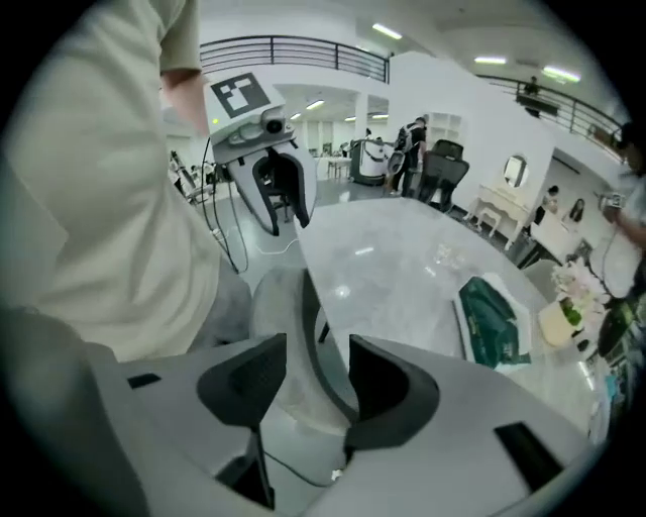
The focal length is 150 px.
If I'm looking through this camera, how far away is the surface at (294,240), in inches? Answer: Looking through the camera, the surface at (294,240) is about 69.4 in away.
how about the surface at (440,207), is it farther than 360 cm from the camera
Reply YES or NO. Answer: NO
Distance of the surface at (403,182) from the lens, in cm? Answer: Seen from the camera, the surface at (403,182) lies at a depth of 264.9 cm.
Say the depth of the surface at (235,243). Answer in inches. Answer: The surface at (235,243) appears at a camera distance of 69.5 in.
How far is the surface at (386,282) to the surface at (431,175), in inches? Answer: The surface at (431,175) lies at a distance from the surface at (386,282) of about 71.3 in.
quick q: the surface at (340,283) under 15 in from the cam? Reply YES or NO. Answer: YES
